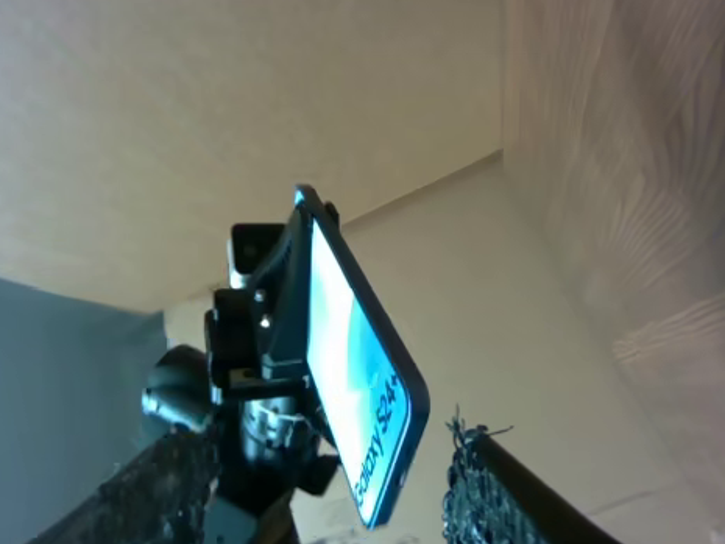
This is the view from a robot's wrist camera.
Does the TCP fall short of the phone after 4.6 in along its heading? (Y/N)
N.

Compared with the jaws, is the phone on the left or the right?
Right.

